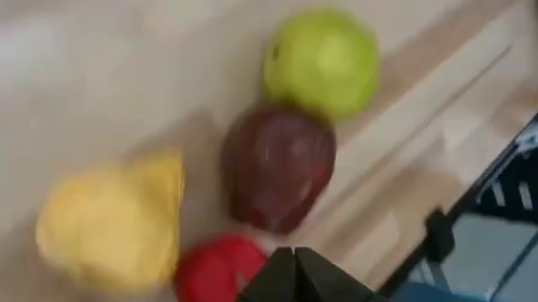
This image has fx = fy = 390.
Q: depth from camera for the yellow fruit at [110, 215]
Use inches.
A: Its depth is about 6.9 inches.
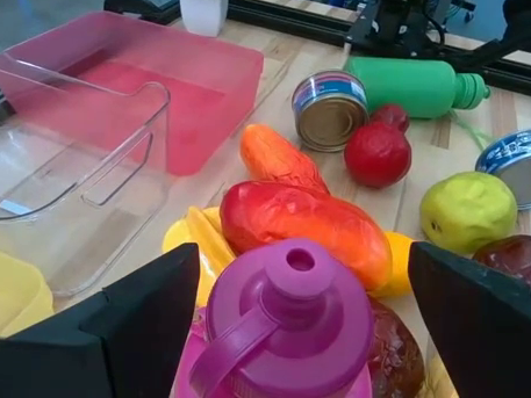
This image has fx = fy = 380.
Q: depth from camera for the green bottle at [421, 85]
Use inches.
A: Its depth is about 18.1 inches.
